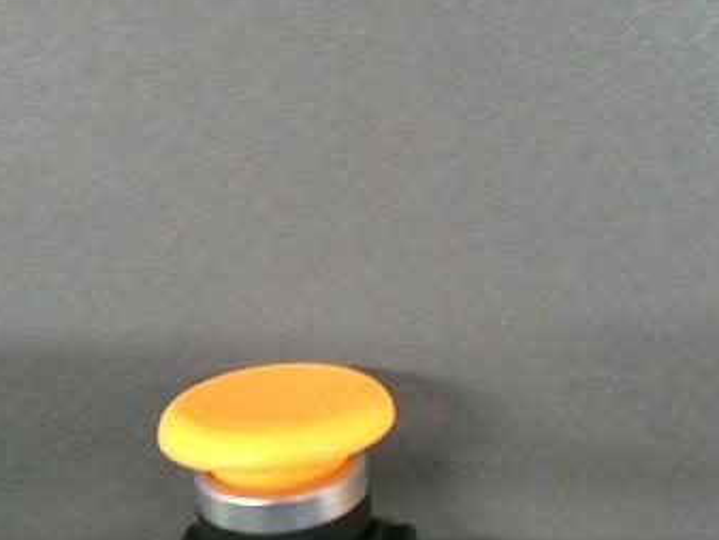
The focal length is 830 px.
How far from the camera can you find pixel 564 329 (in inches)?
6.38

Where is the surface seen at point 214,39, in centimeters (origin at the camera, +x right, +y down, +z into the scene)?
(-2.8, -4.5, 16.2)

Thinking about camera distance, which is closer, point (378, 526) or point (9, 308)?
point (378, 526)

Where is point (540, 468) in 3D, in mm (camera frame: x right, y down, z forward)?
(36, 40, 165)

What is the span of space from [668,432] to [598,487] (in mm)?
18

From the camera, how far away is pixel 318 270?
0.164 metres

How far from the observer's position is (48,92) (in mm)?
165

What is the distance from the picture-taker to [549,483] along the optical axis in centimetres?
16.5

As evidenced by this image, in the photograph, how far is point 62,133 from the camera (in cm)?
16.5

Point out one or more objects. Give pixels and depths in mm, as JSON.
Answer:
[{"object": "yellow-capped button", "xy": [276, 423], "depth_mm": 134}]

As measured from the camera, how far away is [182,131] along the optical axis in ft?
0.536

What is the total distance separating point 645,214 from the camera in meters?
0.159

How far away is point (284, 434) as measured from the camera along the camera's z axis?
131mm

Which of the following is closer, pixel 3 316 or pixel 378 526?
pixel 378 526

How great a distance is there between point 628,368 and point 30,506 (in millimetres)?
127

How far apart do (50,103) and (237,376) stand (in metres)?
0.067

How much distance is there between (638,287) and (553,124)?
35mm
